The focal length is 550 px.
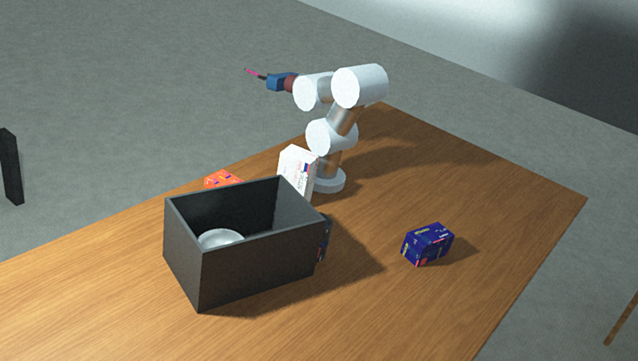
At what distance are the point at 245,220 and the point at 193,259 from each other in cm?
27.1

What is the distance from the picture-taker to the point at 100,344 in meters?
1.058

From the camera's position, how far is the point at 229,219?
52.93 inches

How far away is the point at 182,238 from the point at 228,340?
0.232 meters

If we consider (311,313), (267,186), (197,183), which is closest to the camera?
(311,313)

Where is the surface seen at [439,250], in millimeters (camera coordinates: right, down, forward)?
(318, 186, 1453)

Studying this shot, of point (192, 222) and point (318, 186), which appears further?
point (318, 186)

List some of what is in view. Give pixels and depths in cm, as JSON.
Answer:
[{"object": "box", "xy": [426, 244], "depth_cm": 140.3}]

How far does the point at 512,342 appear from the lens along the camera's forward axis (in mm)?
2456

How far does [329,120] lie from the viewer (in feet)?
5.056

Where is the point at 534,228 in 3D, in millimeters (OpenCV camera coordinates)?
(663, 147, 1689)

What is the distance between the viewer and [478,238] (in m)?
1.587

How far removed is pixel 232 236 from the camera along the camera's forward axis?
1280 millimetres

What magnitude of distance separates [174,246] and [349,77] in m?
0.609

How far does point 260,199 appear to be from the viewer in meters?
1.367

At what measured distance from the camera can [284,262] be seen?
123.7 cm

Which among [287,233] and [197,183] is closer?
[287,233]

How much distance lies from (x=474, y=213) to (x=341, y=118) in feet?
1.749
